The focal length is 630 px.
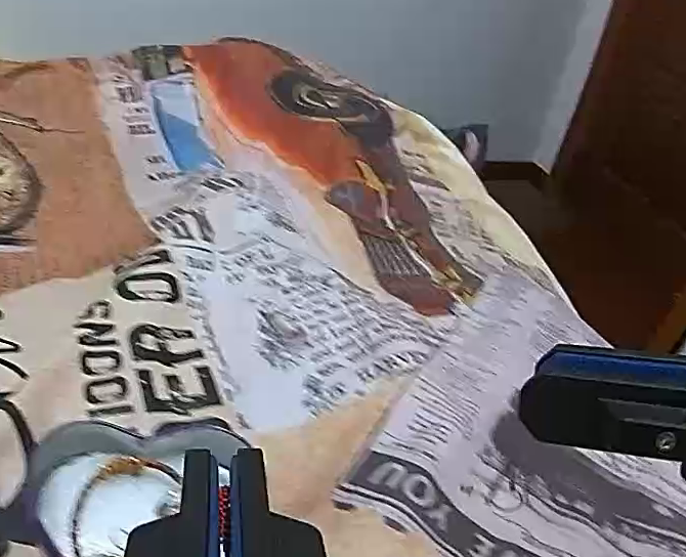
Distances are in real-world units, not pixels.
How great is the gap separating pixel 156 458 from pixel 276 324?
0.448 feet

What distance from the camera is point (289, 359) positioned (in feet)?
1.159

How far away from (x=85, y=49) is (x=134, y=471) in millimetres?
1279

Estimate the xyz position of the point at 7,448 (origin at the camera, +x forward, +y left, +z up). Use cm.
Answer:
(25.0, 15.1, -7.8)

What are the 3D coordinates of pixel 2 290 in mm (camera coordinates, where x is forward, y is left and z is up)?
(427, 256, -7)

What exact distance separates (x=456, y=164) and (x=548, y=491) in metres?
0.520

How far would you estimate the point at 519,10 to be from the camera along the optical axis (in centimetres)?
187.4

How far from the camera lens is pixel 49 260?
47.5 cm

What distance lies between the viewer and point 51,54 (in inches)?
48.29

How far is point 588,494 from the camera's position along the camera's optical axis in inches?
12.51

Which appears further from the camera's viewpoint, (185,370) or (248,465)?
(185,370)

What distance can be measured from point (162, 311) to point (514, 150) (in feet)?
6.991

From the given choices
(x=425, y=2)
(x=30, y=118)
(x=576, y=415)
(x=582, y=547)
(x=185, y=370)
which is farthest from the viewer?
(x=425, y=2)

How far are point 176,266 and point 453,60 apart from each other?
168.3 centimetres

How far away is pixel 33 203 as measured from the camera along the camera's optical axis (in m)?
0.502

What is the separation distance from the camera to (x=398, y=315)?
15.80 inches

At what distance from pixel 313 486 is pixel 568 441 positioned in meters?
0.167

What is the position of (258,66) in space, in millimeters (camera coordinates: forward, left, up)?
(761, 100, 270)

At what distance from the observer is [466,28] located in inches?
71.33

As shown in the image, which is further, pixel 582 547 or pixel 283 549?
pixel 582 547

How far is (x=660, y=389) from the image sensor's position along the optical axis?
0.130 meters

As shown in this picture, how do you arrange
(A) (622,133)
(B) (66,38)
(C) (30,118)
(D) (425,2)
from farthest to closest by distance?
1. (A) (622,133)
2. (D) (425,2)
3. (B) (66,38)
4. (C) (30,118)

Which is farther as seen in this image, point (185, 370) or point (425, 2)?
point (425, 2)
